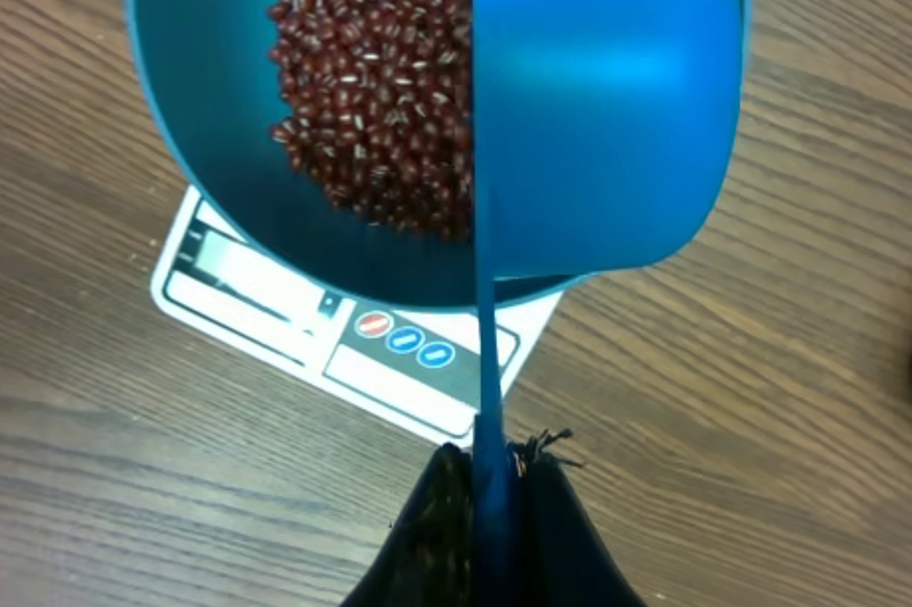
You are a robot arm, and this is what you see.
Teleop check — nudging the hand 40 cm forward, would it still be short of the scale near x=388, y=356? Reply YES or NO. NO.
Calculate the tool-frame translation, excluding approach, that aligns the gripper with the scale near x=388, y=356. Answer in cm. Shift 5.3 cm to the left and 8.2 cm down.
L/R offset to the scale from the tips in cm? Just about 5.3 cm to the left.
